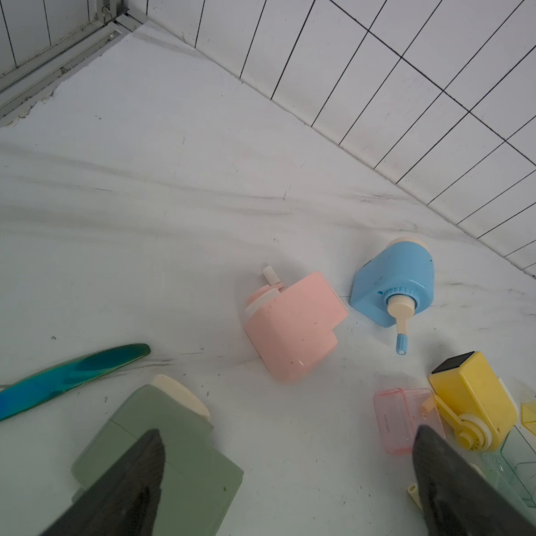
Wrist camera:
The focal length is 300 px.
[INFO] gripper opening for the pink sharpener located at 292,317: 8.5 centimeters.
[INFO] distance from the pink sharpener located at 292,317 to the blue pencil sharpener located at 393,283: 11.7 centimeters.
[INFO] camera depth of the blue pencil sharpener located at 393,283: 29.9 centimeters.
